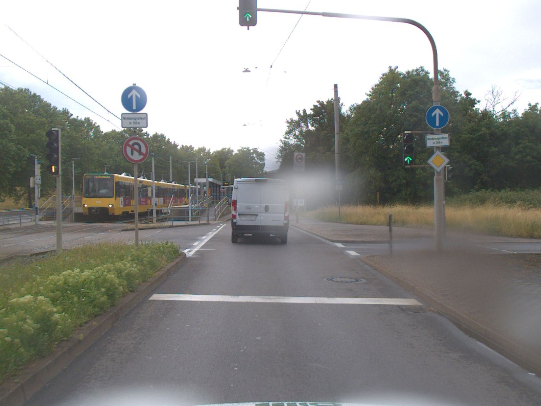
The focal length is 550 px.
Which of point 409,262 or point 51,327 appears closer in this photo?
point 51,327

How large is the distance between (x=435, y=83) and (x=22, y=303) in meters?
52.2

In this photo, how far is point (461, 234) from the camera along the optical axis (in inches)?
889

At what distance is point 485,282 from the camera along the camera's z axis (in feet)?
31.7

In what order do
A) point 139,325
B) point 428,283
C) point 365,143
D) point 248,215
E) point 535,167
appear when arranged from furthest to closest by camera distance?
point 365,143 > point 535,167 > point 248,215 > point 428,283 > point 139,325

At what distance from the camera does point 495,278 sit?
10.1 metres

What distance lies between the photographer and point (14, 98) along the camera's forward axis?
243 ft

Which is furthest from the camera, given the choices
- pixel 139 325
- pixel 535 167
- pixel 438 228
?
pixel 535 167

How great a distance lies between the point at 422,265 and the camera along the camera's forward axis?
11.7m

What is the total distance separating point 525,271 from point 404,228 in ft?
51.9

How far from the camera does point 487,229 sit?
955 inches

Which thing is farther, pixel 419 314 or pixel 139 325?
pixel 419 314

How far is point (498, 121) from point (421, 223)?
22220mm

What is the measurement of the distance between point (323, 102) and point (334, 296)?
59.7 m

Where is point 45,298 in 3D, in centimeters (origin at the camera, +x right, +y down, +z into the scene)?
(-211, 85, 514)

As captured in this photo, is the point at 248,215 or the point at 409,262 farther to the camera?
the point at 248,215

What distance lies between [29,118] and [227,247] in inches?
2497

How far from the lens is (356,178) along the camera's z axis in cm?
4826

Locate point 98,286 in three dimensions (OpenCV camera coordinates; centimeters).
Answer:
(-217, 100, 689)

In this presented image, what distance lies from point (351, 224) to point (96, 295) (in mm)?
23952

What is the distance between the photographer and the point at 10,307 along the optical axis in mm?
5504

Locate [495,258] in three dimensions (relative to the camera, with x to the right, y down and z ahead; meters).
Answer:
(5.25, 1.25, 12.77)

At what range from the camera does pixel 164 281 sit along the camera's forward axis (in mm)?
9594
